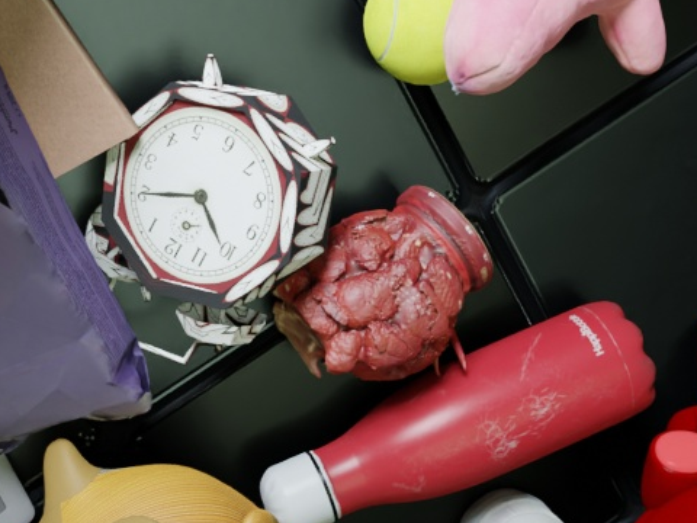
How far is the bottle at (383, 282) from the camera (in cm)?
74.1
